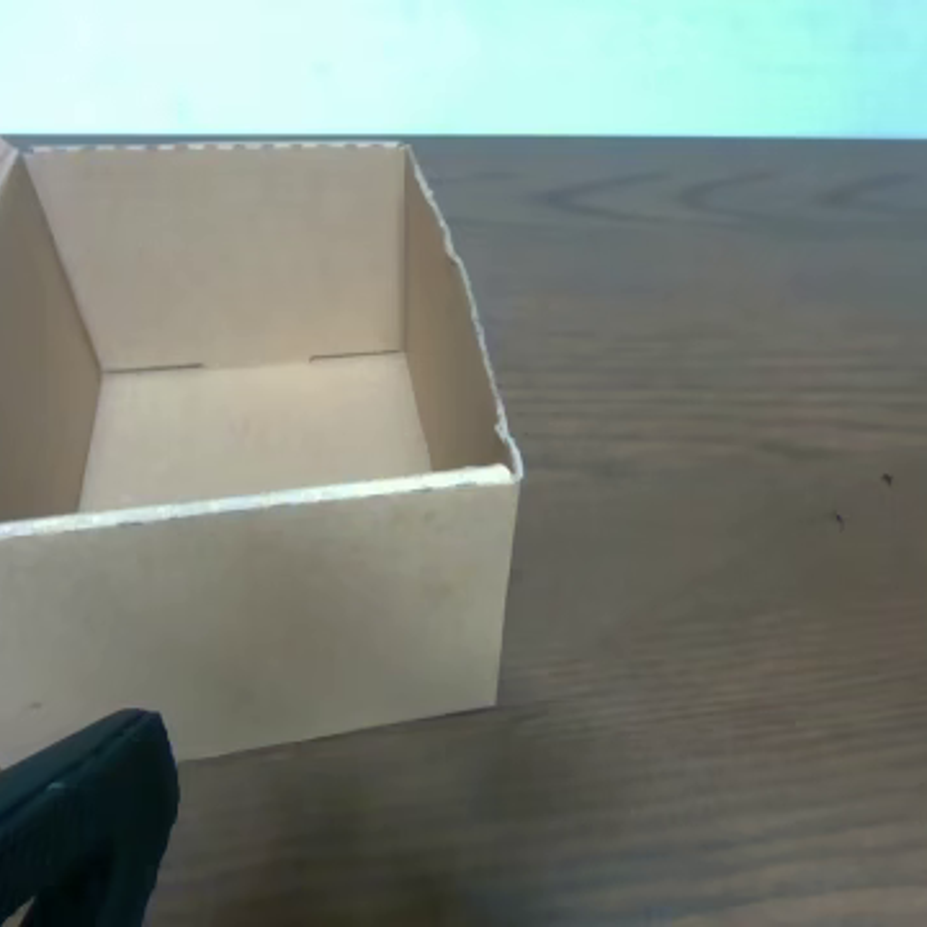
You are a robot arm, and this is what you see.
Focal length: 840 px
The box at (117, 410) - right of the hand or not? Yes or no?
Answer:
no
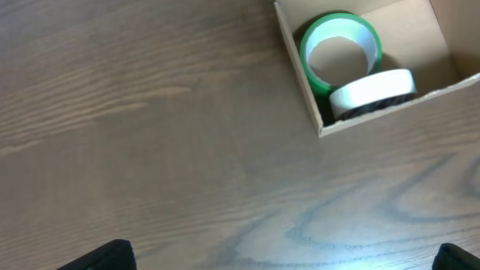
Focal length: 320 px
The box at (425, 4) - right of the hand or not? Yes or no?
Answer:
yes
